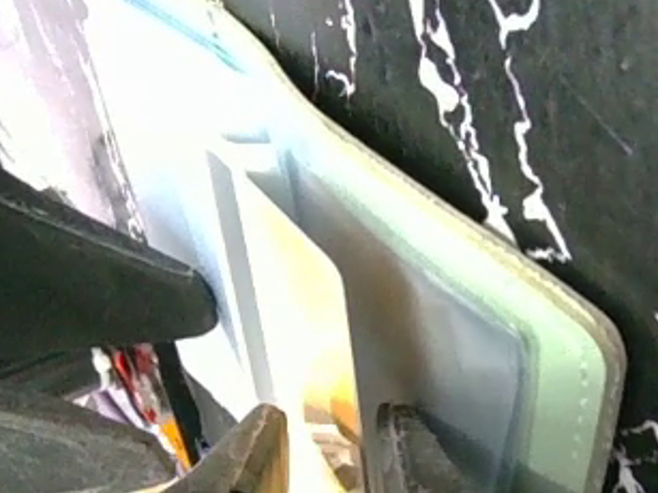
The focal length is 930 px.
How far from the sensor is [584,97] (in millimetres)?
89

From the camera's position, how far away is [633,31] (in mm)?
80

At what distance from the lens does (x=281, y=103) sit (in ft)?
0.471

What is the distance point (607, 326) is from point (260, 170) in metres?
0.072

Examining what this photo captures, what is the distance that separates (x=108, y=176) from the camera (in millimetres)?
326

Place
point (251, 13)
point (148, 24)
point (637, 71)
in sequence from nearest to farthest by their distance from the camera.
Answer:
point (637, 71) → point (251, 13) → point (148, 24)

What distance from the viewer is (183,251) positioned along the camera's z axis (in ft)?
0.693

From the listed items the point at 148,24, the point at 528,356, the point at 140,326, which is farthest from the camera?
the point at 140,326

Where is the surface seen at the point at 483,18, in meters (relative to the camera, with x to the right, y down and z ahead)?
(0.016, -0.024, 0.099)

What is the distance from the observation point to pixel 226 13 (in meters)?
0.163

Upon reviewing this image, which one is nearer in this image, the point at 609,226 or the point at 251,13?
the point at 609,226

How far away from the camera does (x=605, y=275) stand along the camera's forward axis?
0.313 ft

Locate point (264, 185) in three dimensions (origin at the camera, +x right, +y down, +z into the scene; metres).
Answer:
(-0.010, -0.010, 0.153)

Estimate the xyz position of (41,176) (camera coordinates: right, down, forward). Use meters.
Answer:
(-0.149, -0.035, 0.494)

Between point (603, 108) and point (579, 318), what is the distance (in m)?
0.023

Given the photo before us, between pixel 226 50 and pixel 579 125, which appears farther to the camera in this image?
pixel 226 50

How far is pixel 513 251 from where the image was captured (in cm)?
10.8

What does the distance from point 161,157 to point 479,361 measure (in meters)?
0.105

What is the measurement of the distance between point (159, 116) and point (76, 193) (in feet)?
0.757

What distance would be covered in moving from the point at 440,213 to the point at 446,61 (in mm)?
19

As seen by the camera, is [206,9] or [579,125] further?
[206,9]

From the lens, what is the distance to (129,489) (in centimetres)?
16.8

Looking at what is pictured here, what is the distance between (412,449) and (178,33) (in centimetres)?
9.2
